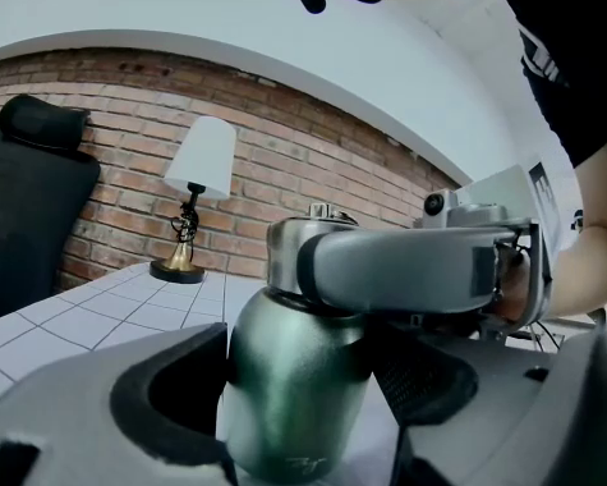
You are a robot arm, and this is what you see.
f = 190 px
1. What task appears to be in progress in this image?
A bottle appears to be held by one gripper while another grey device handles its top.
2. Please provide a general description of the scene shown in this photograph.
A gripper with dark pads is positioned around a green metallic bottle with a silvery top, above a white surface marked with a grid of lines. Behind it stand a lamp with a white shade and a black chair, in front of a brick wall. Part of a person's arm and a grey mechanical device are visible on the right.
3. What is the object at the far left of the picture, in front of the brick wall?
A black chair with a headrest
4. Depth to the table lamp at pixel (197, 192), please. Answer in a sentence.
From the lens, the table lamp at pixel (197, 192) is about 41.1 cm away.
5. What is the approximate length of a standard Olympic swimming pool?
A standard Olympic swimming pool is 50 metres long.
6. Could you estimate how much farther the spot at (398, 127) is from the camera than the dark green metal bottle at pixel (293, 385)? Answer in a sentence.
The spot at (398, 127) sits deeper in the scene than the dark green metal bottle at pixel (293, 385), by 58.2 cm.
